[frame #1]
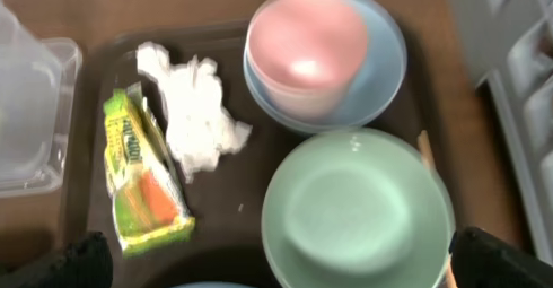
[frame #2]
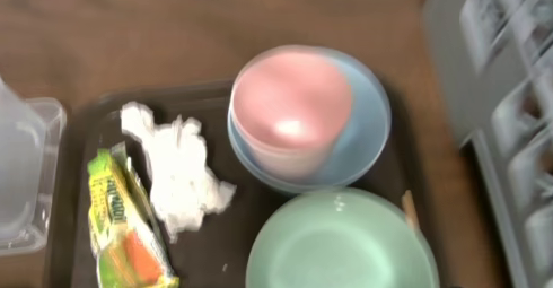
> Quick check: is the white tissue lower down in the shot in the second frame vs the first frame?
Yes.
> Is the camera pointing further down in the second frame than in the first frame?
No.
